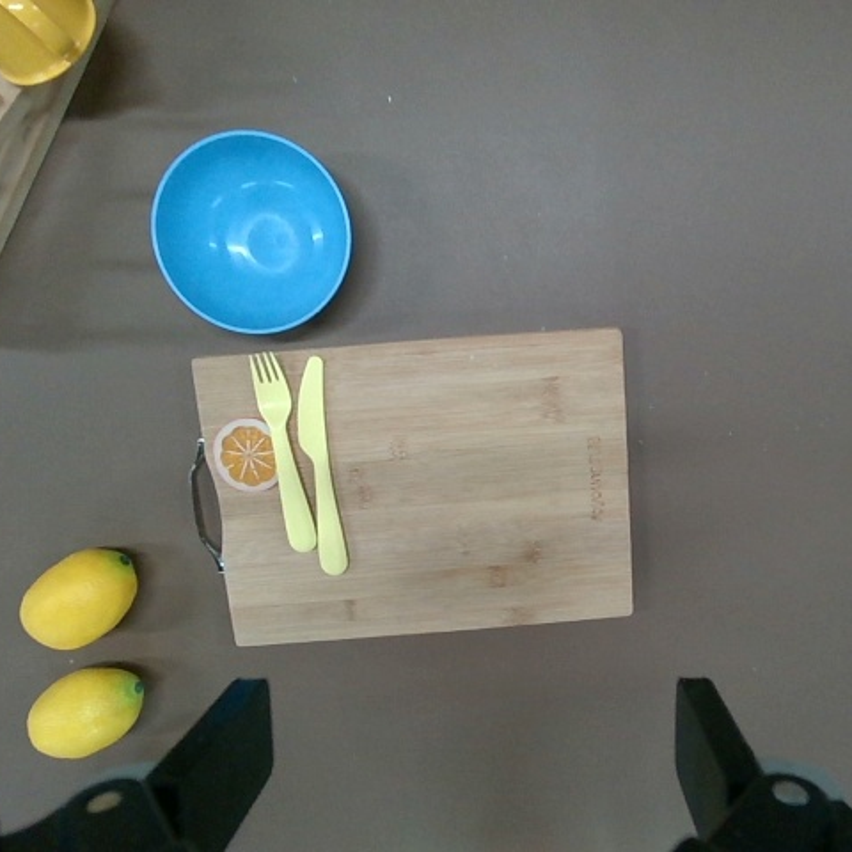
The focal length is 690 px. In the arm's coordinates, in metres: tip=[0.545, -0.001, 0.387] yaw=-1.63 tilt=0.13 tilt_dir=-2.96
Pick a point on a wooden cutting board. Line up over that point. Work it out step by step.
Wooden cutting board: at (480, 448)
Going straight down, the gripper lands at: (490, 412)
Offset right in the picture: about -0.008 m
Offset up in the picture: about -0.028 m
Picture right, in the arm's axes = (cos(yaw), sin(yaw)) = (cos(-1.63), sin(-1.63)) = (-0.059, -0.998)
Picture up, in the arm's axes = (-sin(yaw), cos(yaw)) = (0.998, -0.059)
Move = offset right * picture right + offset up * picture up = -0.008 * (-0.059, -0.998) + (-0.028) * (0.998, -0.059) = (-0.027, 0.010) m
Goal = tip + move = (0.545, -0.001) + (-0.027, 0.010) = (0.518, 0.009) m
Distance to move = sqrt((-0.027)^2 + 0.010^2) = 0.029 m
Already lined up (within 0.02 m)? 0.029 >= 0.02, so no
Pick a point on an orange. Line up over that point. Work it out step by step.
Orange: at (242, 448)
Going straight down, the gripper lands at: (490, 412)
Offset right in the picture: about -0.192 m
Offset up in the picture: about -0.022 m
Picture right, in the arm's axes = (cos(yaw), sin(yaw)) = (cos(-1.63), sin(-1.63)) = (-0.059, -0.998)
Picture up, in the arm's axes = (-sin(yaw), cos(yaw)) = (0.998, -0.059)
Move = offset right * picture right + offset up * picture up = -0.192 * (-0.059, -0.998) + (-0.022) * (0.998, -0.059) = (-0.011, 0.193) m
Goal = tip + move = (0.545, -0.001) + (-0.011, 0.193) = (0.534, 0.192) m
Distance to move = sqrt((-0.011)^2 + 0.193^2) = 0.193 m
Already lined up (within 0.02 m)? 0.193 >= 0.02, so no
